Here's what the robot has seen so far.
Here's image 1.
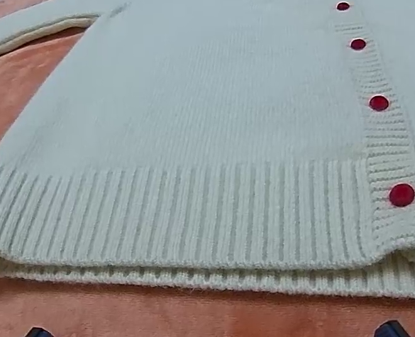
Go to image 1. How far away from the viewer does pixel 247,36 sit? About 12.0 in.
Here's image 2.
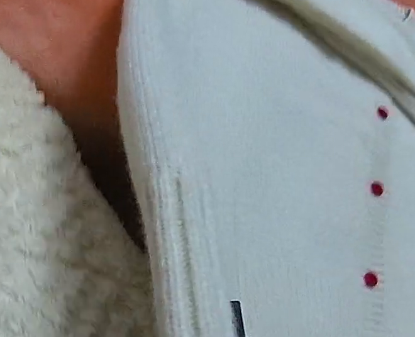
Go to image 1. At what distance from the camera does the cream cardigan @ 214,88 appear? About 10.1 in.
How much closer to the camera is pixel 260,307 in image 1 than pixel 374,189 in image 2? 5.0 in.
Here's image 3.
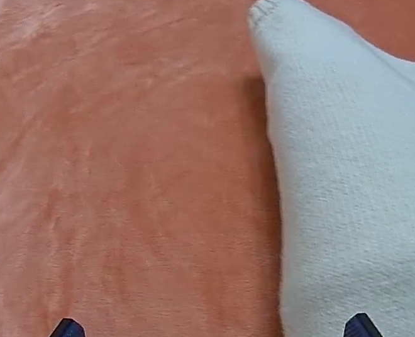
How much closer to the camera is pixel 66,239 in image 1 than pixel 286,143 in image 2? 2.2 in.
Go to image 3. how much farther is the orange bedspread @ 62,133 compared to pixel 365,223 About 4.8 in.
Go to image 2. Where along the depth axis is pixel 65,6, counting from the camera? About 9.2 in.
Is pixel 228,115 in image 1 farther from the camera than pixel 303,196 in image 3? Yes.
